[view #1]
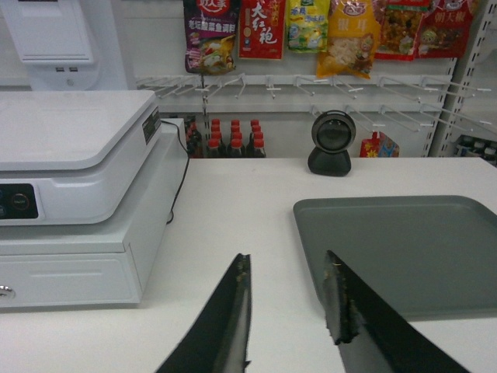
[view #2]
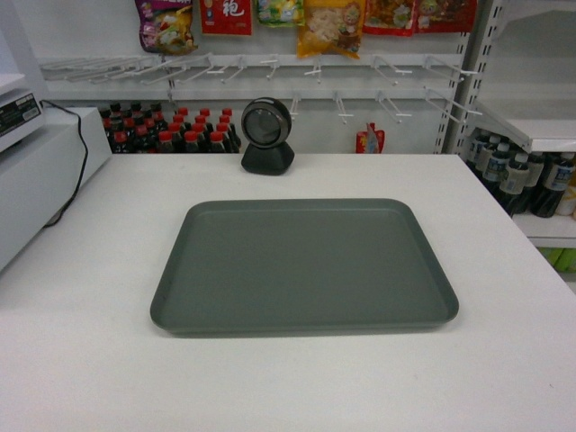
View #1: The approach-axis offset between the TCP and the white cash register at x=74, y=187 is 18.7 cm.
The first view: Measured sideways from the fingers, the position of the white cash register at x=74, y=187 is 18.2 cm left.
